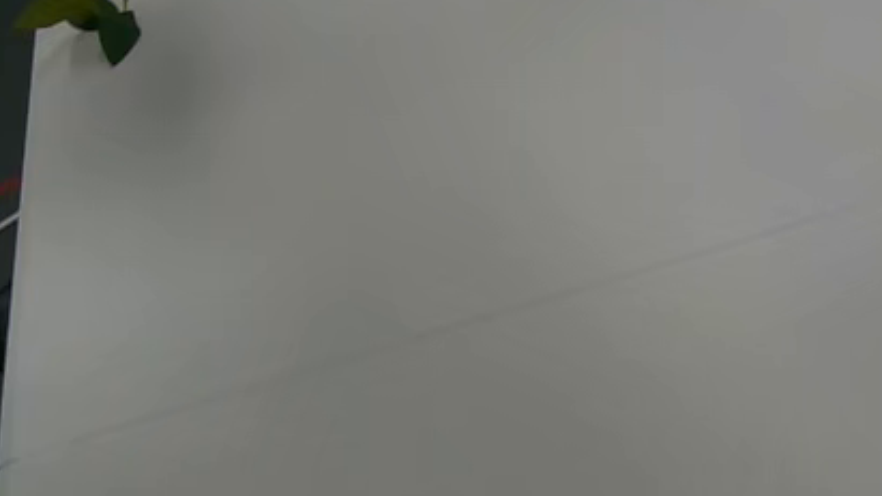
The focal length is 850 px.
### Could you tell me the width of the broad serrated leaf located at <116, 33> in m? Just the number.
0.033

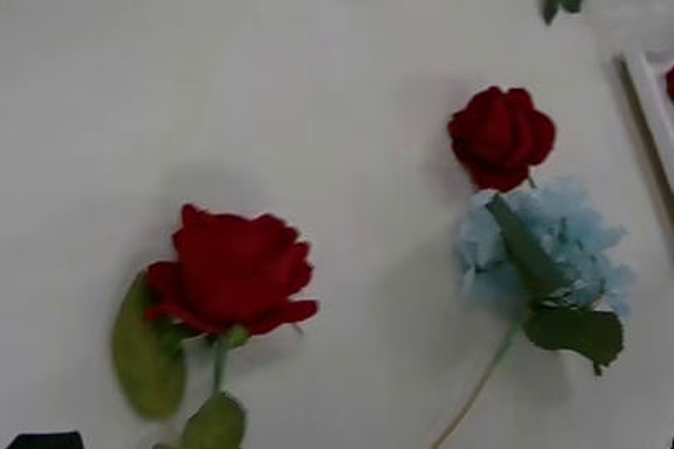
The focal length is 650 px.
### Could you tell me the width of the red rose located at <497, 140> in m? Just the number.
0.080

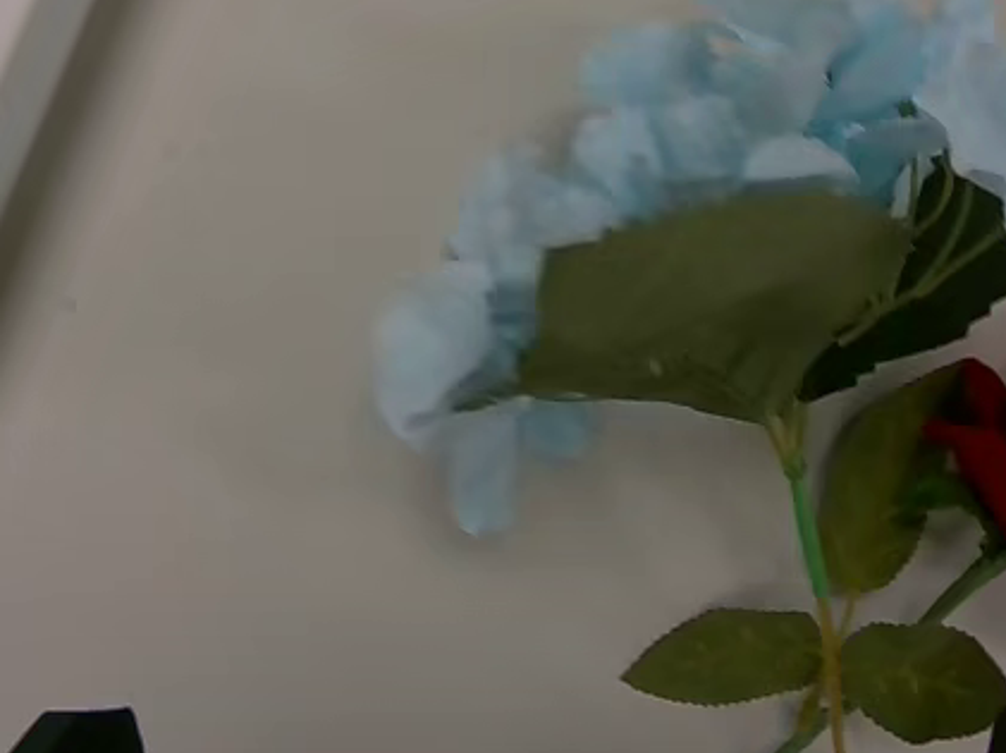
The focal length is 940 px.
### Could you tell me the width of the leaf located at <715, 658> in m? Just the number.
0.030

